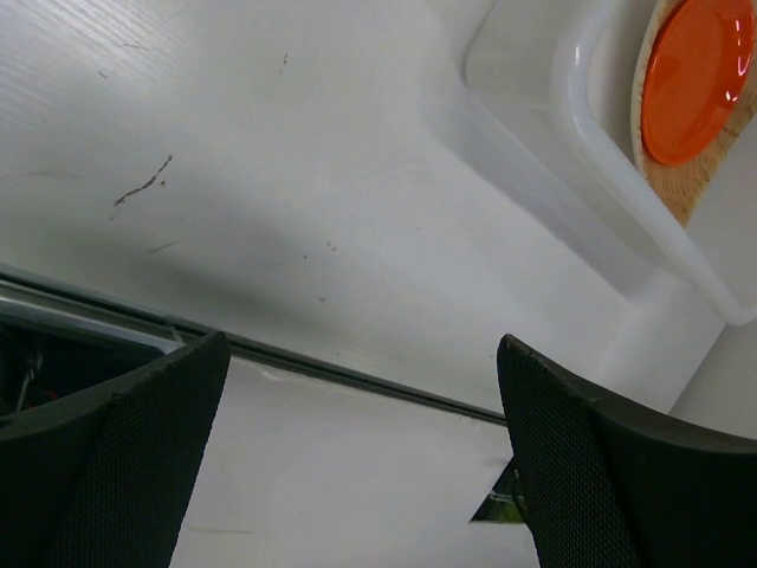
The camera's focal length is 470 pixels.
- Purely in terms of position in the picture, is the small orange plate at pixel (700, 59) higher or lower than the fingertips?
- The small orange plate at pixel (700, 59) is higher in the picture.
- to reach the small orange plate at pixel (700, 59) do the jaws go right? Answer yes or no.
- yes
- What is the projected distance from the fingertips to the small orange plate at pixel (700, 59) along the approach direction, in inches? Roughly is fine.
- Looking down the gripper's axis, the fingertips are behind the small orange plate at pixel (700, 59) by 13 inches.
